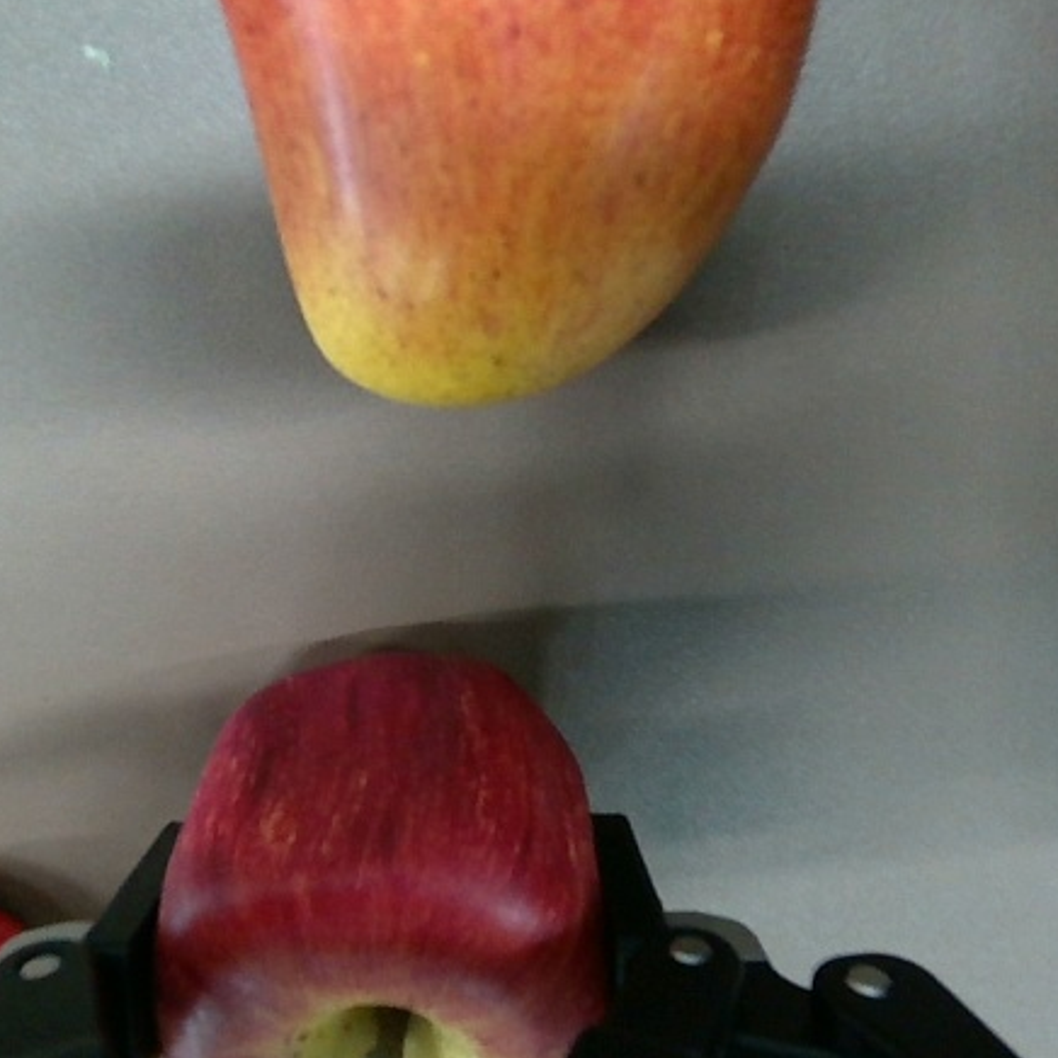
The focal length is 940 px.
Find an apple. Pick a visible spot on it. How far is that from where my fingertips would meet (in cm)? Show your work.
Where the fingertips would meet: pixel (397, 861), depth ≈ 16.4 cm
Apple: pixel (382, 884), depth ≈ 11.4 cm
Ahead = object depth - fingertip depth = 11.4 - 16.4 = -5.0 cm
Right of the fingertips ≈ 0.1 cm
Down from the fingertips ≈ -1.6 cm
Distance = √(ahead² + right² + down²) = √((-5.0)² + 0.1² + (-1.6)²) = 5.3 cm
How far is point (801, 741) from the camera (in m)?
0.174
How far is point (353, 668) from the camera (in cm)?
15.1
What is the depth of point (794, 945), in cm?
19.7
